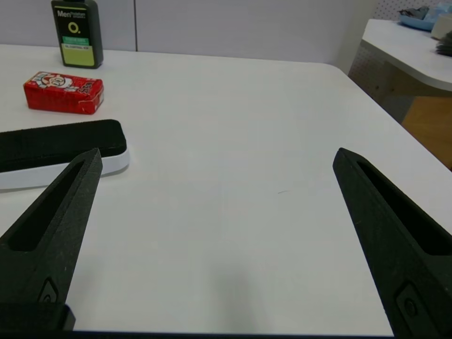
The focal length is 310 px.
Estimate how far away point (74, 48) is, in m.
0.501
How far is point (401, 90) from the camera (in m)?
0.839
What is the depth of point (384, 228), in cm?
8.5
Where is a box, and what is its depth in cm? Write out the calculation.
Location: (57, 92)
Edge pixels: (24, 89), (103, 96)
Size in the image = sqrt((103 - 24)^2 + (96 - 89)^2) = 79 px
Actual size: about 9.5 cm
Distance = focal length * actual size / size in the image = 310 * 9.5 / 79 = 37.3 cm
